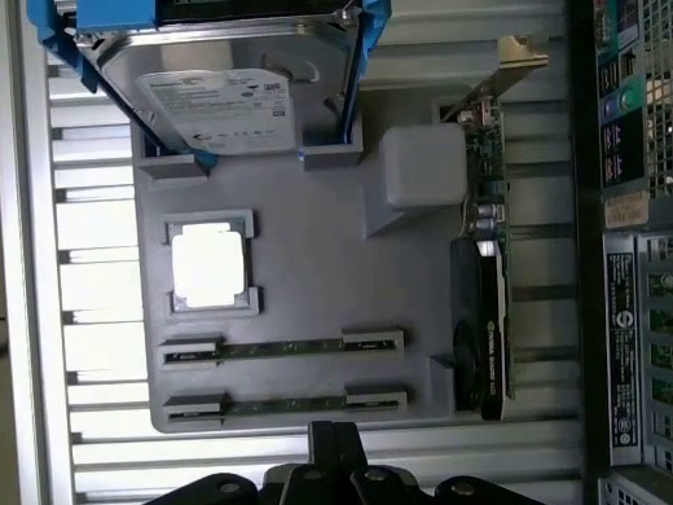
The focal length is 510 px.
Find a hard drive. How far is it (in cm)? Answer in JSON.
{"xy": [225, 105], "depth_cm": 23.1}
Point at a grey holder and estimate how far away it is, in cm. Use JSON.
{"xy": [400, 289], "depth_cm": 31.6}
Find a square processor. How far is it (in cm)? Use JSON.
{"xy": [209, 264], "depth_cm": 30.5}
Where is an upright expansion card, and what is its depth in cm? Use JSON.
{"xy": [479, 299], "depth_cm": 24.7}
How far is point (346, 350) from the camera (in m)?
0.301
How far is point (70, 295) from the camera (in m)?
0.330
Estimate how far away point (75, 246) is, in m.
0.330
